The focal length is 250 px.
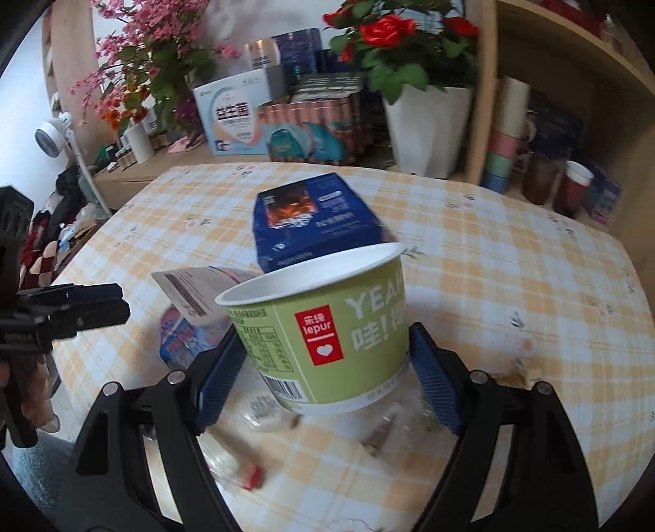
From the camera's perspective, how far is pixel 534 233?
11.18 inches

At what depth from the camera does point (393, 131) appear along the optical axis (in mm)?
411

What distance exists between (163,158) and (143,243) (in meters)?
0.731

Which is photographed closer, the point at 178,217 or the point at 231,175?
the point at 178,217

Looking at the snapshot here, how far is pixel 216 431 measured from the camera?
161 mm

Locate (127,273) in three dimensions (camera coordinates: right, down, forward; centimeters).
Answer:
(-31.6, 1.8, 30.5)

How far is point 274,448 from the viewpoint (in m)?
0.153

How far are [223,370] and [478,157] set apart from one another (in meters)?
0.442

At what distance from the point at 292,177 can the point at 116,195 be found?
48.92 inches

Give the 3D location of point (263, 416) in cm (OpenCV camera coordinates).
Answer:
(-4.9, 11.7, 16.1)

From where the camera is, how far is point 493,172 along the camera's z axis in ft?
1.210

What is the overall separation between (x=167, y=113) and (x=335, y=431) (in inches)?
46.54

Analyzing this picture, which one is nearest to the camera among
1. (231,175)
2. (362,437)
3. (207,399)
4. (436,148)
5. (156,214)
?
(207,399)

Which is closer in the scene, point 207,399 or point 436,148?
point 207,399

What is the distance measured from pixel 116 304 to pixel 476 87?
53.1cm

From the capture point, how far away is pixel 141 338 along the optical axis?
0.743 feet

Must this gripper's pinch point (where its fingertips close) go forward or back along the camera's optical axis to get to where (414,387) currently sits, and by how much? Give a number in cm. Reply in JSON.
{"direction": "forward", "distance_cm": 4.7}

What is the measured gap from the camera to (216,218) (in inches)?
14.65

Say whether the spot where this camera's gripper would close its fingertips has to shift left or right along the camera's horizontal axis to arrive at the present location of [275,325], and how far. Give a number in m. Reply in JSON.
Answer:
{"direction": "left", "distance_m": 0.018}

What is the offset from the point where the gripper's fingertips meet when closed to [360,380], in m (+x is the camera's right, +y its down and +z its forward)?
(0.010, 0.006, -0.045)

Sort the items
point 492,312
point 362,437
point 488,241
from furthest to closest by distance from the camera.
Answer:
point 488,241 → point 492,312 → point 362,437

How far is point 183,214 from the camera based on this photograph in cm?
39.9

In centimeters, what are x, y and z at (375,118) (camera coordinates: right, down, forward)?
(11.2, -34.1, 52.3)

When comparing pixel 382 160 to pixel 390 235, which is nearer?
pixel 390 235

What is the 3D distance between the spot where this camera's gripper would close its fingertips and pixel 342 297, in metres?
0.060

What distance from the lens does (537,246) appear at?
10.47 inches

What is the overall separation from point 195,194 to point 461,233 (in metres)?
0.480
